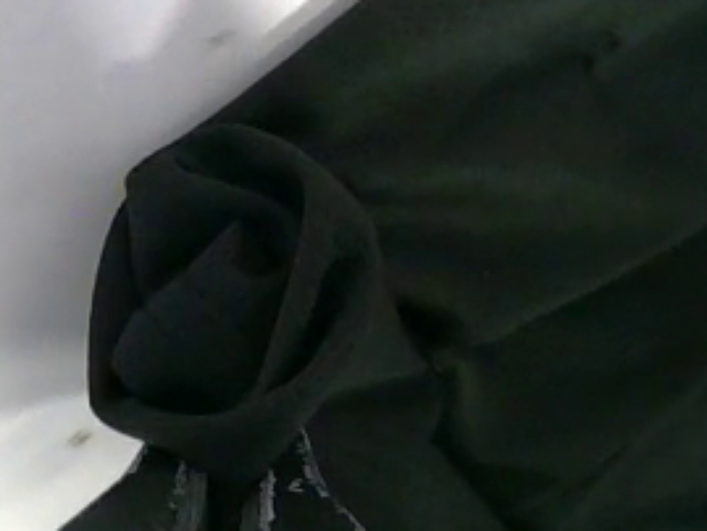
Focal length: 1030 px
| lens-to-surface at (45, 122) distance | 0.125 m |
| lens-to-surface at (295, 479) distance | 0.107 m |
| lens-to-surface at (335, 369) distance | 0.137 m |
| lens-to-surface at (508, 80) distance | 0.153 m |
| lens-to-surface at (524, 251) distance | 0.167 m |
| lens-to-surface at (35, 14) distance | 0.117 m |
